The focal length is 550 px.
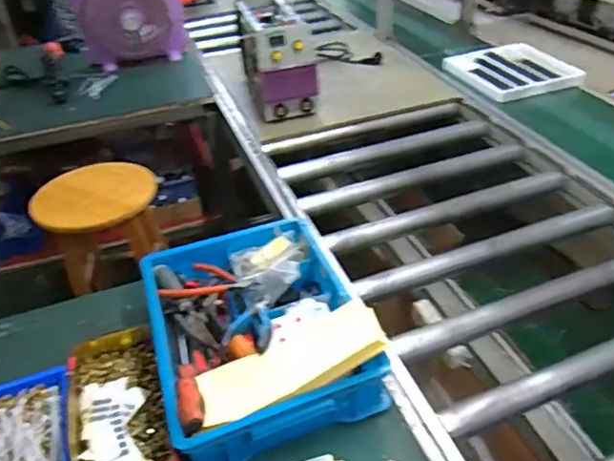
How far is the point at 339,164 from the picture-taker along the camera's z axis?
4.457 feet

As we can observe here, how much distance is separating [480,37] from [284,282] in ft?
4.875

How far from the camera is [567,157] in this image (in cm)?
126.6

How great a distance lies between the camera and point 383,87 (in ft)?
5.401

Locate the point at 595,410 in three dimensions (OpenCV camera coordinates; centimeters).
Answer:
(88.8, 55.5, 162.5)

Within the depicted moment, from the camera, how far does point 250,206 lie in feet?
7.140

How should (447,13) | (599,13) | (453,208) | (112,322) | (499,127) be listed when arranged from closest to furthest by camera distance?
(112,322) → (453,208) → (499,127) → (599,13) → (447,13)

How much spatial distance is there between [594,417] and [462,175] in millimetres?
900

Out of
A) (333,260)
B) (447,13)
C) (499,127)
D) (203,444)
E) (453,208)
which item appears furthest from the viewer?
(447,13)

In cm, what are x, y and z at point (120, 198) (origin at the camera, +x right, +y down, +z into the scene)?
(-45.3, -7.9, 136.0)

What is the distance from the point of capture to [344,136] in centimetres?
155.0

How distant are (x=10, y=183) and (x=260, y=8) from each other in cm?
98.8

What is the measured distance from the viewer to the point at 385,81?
1.659m

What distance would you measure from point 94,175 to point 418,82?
0.960 metres

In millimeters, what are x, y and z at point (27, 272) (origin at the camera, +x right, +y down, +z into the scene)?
(-883, 133, 1779)

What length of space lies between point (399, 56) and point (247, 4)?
52.9 centimetres

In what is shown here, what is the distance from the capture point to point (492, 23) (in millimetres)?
1999

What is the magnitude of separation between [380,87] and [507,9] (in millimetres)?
829

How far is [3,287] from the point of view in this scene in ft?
5.780

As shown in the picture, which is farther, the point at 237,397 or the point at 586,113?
the point at 586,113

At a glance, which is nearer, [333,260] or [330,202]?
[333,260]

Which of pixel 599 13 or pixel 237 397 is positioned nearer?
pixel 237 397

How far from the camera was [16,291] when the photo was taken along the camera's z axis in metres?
1.784
